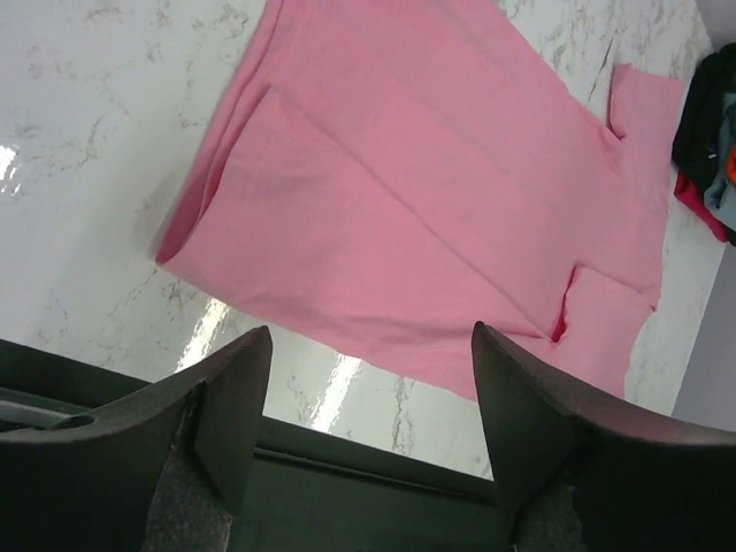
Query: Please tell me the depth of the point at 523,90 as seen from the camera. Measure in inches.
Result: 17.2 in
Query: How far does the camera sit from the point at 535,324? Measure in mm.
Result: 500 mm
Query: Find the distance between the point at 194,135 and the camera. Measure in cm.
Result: 27.4 cm
